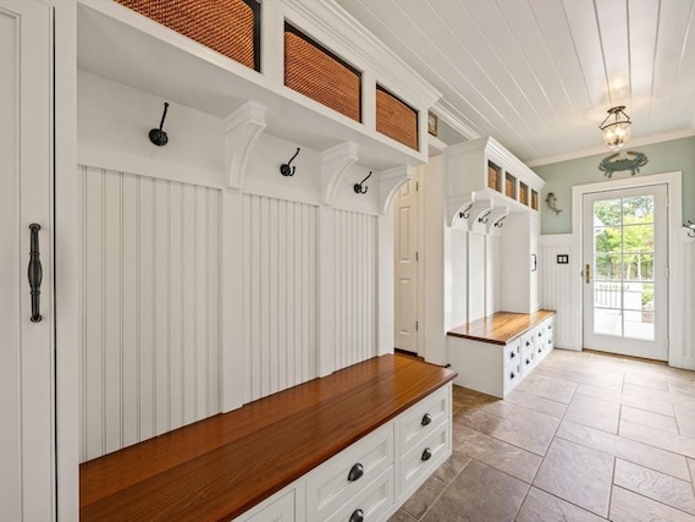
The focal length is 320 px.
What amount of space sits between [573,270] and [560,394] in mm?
2008

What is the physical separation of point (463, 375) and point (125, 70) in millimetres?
3153

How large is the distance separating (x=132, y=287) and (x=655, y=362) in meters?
5.08

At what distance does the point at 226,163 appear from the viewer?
1.35 metres

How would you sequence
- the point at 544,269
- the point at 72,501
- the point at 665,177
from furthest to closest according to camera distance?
the point at 544,269 > the point at 665,177 > the point at 72,501

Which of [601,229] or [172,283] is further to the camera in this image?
[601,229]

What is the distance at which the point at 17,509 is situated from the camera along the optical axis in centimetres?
61

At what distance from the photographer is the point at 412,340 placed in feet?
10.8

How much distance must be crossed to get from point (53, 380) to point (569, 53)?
3.01 metres

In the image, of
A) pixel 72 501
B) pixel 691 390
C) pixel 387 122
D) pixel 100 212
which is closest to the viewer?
pixel 72 501

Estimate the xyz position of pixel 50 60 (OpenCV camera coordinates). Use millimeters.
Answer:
(-624, -420, 659)

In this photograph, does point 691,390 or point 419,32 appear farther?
point 691,390

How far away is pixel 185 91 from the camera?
3.71 ft

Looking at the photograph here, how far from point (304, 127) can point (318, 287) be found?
822 mm

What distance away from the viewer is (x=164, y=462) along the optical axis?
3.44 ft

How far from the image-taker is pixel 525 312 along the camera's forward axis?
3908 mm

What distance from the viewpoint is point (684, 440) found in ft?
6.88

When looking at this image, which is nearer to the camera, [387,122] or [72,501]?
[72,501]

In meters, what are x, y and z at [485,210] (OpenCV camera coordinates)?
(1.43, -0.52, 3.30)

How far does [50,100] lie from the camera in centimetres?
66

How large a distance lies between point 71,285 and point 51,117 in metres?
0.35

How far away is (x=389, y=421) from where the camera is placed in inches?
55.5

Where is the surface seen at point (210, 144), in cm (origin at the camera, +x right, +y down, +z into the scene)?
(-57, -48, 132)
